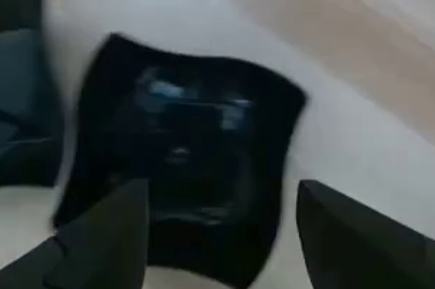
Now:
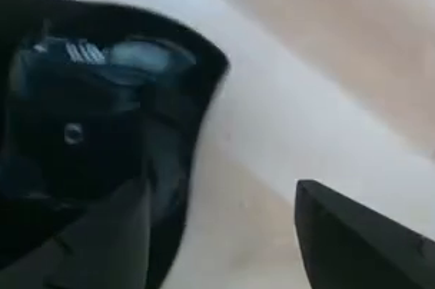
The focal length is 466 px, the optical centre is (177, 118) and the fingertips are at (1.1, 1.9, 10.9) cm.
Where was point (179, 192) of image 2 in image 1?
[269, 201]
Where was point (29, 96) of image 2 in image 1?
[139, 125]
